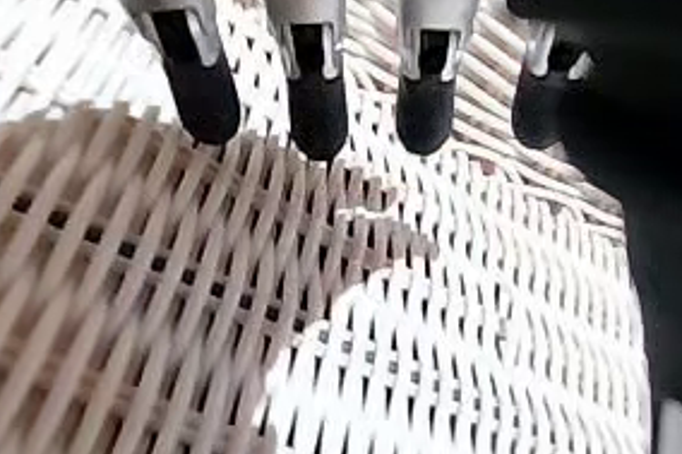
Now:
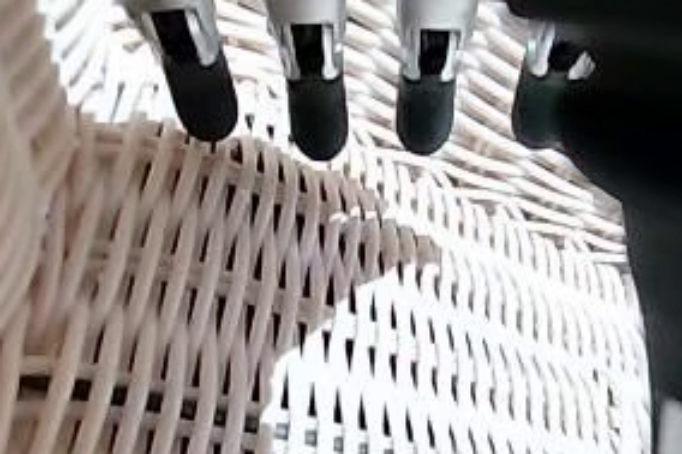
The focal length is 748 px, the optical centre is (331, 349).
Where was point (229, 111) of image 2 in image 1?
on the gripper
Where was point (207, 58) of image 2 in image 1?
on the gripper
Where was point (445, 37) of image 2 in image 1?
on the gripper
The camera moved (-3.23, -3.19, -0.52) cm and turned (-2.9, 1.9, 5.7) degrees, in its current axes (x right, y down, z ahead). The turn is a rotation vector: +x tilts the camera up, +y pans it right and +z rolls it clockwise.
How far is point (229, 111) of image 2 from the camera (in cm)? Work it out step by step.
Same point in image 1: it moves with the camera, so can't triangulate
Depth by eye ≈ 14.4 cm
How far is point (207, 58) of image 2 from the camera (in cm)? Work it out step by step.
Same point in image 1: it moves with the camera, so can't triangulate
Depth by eye ≈ 12.9 cm
